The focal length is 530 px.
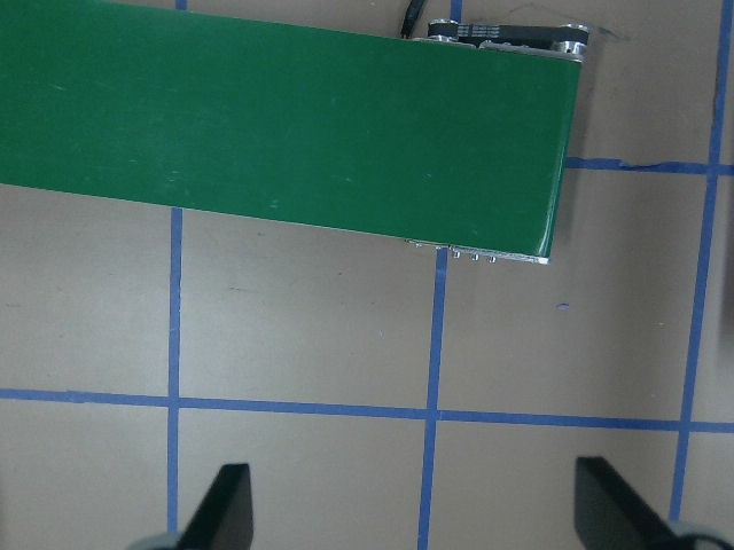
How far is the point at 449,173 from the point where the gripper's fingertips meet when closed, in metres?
0.29

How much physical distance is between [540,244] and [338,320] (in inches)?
7.61

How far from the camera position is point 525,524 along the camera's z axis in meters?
0.51

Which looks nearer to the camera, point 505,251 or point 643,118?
point 505,251

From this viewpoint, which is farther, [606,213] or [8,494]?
[8,494]

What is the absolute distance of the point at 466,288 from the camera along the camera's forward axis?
0.49 metres

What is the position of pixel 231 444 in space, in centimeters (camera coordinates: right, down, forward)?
(-13.7, 16.5, 50.7)

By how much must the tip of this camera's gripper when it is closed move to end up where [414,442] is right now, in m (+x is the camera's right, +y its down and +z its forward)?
(0.028, 0.103, 0.345)

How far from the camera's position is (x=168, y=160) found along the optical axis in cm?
41.1

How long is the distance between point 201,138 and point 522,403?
0.37 meters

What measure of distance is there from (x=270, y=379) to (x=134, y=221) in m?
0.19

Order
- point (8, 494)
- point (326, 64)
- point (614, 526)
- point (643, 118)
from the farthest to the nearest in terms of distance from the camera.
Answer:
point (8, 494), point (643, 118), point (326, 64), point (614, 526)

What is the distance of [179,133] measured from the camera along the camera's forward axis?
410 mm

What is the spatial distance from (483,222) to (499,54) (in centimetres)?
12.7

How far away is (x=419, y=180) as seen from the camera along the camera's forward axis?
411mm

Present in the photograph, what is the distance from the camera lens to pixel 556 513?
0.51 metres

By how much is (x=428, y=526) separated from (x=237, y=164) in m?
0.38

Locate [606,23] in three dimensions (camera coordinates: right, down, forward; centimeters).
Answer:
(20.4, -21.9, 46.5)

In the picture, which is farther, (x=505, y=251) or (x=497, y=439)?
(x=497, y=439)

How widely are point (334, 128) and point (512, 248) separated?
0.545 feet

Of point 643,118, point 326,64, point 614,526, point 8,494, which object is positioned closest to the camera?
point 614,526

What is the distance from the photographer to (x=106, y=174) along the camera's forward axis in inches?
16.20

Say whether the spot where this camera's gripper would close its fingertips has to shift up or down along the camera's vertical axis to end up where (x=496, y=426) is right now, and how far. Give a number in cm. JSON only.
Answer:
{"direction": "down", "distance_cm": 8.7}

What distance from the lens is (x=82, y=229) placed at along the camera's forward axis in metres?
0.49

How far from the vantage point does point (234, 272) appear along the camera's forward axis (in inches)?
19.29

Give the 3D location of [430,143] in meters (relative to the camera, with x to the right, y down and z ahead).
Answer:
(0.044, -0.099, 0.408)

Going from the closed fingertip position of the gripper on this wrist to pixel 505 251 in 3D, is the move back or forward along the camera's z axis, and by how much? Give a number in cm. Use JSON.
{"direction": "forward", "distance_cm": 25.5}
